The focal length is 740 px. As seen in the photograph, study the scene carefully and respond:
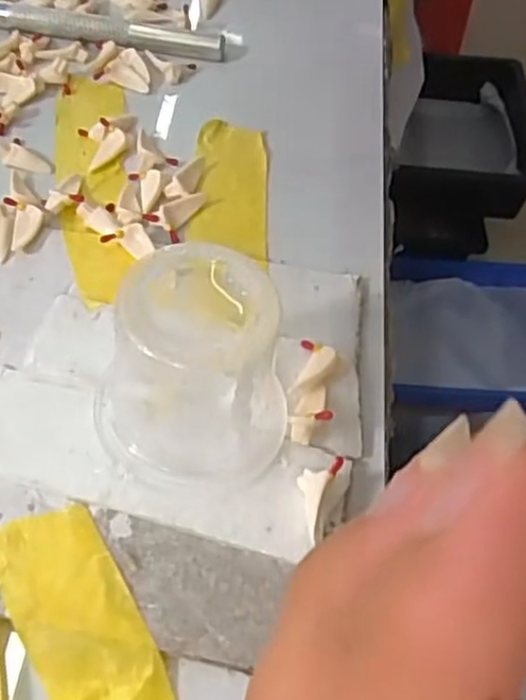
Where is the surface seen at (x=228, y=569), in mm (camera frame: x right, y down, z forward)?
(-7, 40, 135)

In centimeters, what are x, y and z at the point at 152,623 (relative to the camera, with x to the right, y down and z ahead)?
(-2.0, 4.7, 12.8)

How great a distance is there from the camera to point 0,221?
176mm

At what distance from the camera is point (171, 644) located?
5.00 inches

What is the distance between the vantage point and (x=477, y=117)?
4.264ft

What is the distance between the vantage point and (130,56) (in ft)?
0.719

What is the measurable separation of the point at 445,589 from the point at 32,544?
0.296 feet

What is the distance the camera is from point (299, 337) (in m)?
0.165

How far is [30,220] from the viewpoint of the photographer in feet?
0.578

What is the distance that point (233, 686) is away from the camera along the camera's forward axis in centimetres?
12.7

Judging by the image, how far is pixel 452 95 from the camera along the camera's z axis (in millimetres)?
1290

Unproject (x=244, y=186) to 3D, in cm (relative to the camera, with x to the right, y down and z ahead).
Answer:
(-0.6, -4.4, 20.0)

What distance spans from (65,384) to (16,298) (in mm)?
30

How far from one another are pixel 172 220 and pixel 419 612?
13.6cm

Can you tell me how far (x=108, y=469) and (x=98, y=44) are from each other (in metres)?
0.151

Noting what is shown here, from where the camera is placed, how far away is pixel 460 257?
1.157 metres

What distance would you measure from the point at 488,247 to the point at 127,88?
1011mm
